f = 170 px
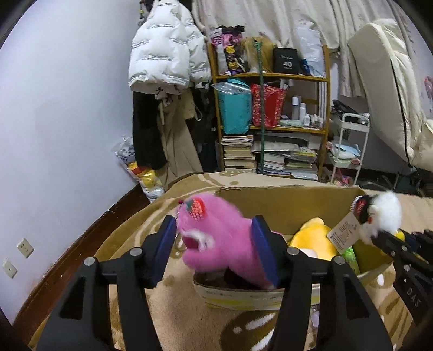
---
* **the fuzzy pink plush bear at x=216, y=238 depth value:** 12.8cm
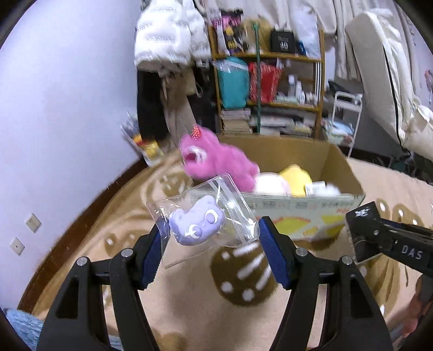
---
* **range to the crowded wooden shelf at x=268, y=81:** 86.1cm
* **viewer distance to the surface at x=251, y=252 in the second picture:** 24.0cm
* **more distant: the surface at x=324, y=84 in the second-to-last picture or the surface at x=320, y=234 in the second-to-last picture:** the surface at x=324, y=84 in the second-to-last picture
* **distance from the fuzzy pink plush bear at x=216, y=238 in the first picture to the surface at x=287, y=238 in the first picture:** 20.6cm
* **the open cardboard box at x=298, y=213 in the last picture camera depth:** 19.6cm
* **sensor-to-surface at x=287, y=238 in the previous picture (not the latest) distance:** 27.1cm
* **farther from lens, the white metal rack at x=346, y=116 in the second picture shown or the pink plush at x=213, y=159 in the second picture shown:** the white metal rack
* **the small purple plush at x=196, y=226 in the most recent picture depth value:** 10.2cm
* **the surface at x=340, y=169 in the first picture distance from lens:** 103.5cm
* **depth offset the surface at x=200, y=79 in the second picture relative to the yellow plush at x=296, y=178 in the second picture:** 79.6cm
